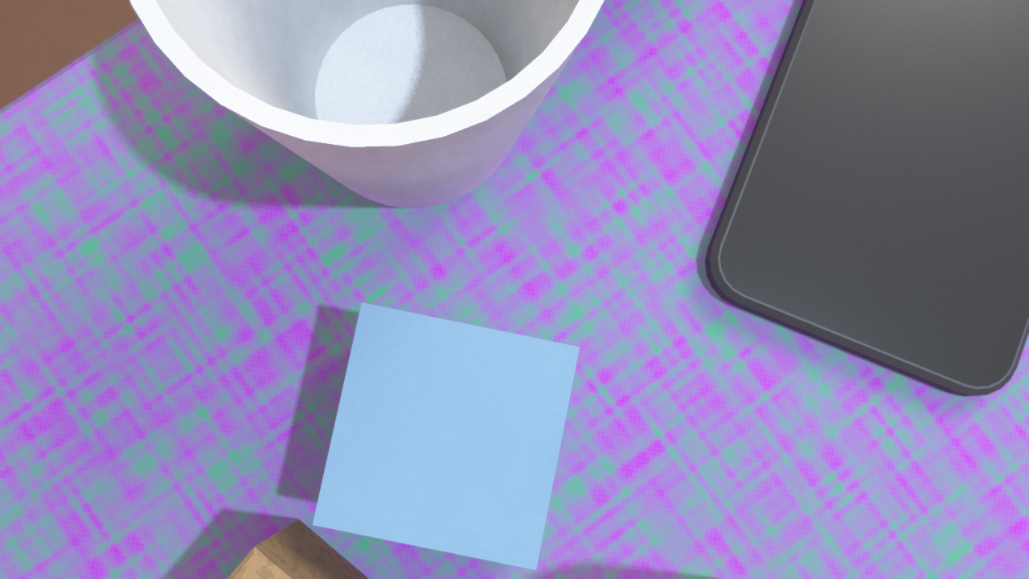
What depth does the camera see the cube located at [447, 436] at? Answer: About 0.194 m
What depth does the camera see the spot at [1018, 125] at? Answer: About 0.239 m
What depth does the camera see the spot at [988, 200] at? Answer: About 0.237 m
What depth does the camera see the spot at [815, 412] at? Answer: About 0.238 m
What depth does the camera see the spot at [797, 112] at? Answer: About 0.237 m
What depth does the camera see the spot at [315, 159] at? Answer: About 0.170 m
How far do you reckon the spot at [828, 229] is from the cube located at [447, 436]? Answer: About 0.100 m
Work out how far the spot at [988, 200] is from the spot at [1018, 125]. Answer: About 0.019 m
